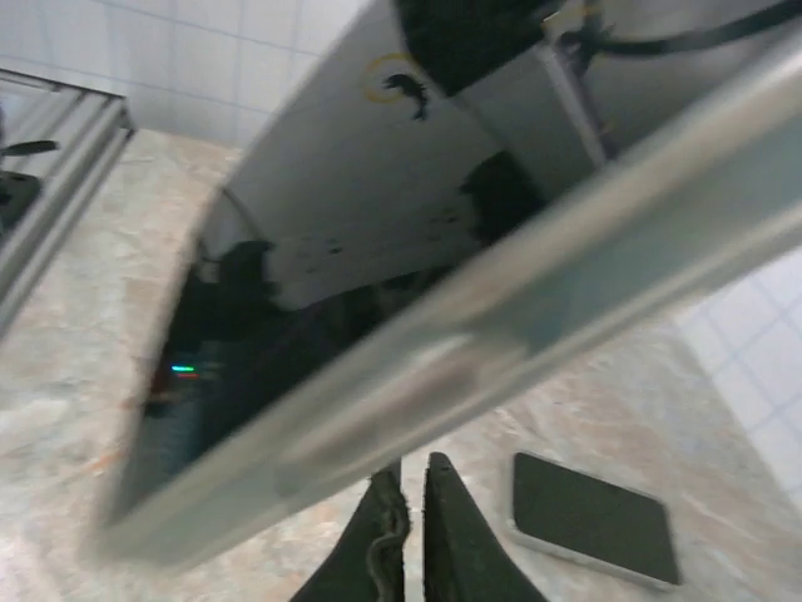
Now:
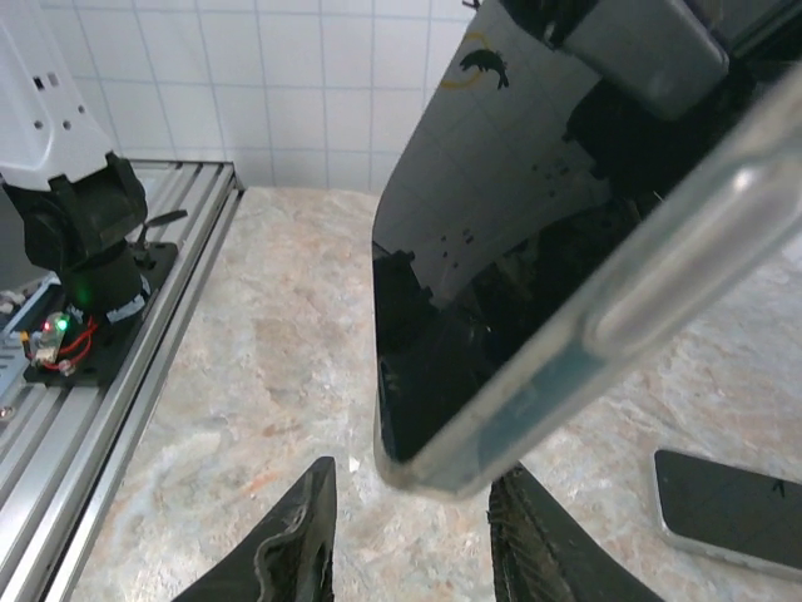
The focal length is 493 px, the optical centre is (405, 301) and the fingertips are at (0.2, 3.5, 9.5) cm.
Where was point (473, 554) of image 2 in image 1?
[330, 544]
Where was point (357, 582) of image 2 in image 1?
[206, 570]
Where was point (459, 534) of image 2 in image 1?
[318, 524]
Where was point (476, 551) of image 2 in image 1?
[334, 541]
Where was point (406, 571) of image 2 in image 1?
[259, 559]
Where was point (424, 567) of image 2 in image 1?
[278, 556]
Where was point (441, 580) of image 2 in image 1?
[294, 569]
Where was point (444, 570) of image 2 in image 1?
[298, 558]
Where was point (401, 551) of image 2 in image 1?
[255, 539]
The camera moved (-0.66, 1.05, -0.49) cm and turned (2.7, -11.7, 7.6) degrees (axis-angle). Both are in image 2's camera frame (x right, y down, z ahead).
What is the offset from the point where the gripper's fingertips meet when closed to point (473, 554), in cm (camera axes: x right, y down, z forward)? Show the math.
In image 1: (330, 544)
Lens distortion: small
Corrected for the turn = (330, 544) rotated by (-2.7, 11.7, -7.6) degrees = (465, 574)
Disparity in y = 574 - 554 = 20 px
Pixels from centre = 574 - 301 = 273 px
Depth = (focal length * move down - pixels from centre * move ahead) / disparity = (493 * 1.05 - 273 * (-0.49)) / 20 = (517.65 - (-133.77)) / 20 = 651.42 / 20 = 32.6 cm
Right of the camera: about 4.5 cm
Down from the camera: about 16.9 cm
Offset = (right, down, depth) - fingertips = (4.5, 16.9, 32.6) - (0.2, 3.5, 9.5) = (4.3, 13.4, 23.1) cm
Between the fingers? no
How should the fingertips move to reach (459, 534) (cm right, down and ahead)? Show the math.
In image 1: (318, 524)
Lens distortion: small
Corrected for the turn = (318, 524) rotated by (-2.7, 11.7, -7.6) degrees = (451, 554)
Disparity in y = 554 - 534 = 20 px
Pixels from centre = 554 - 301 = 253 px
Depth = (focal length * move down - pixels from centre * move ahead) / disparity = (493 * 1.05 - 253 * (-0.49)) / 20 = (517.65 - (-123.97)) / 20 = 641.62 / 20 = 32.1 cm
Right of the camera = (x - centre x) * depth / focal length = (459 - 405) * 32.1 / 493 = 3.5 cm
Down from the camera = (y - centre y) * depth / focal length = (534 - 301) * 32.1 / 493 = 15.2 cm
Offset = (right, down, depth) - fingertips = (3.5, 15.2, 32.1) - (0.2, 3.5, 9.5) = (3.3, 11.7, 22.6) cm
Between the fingers? no
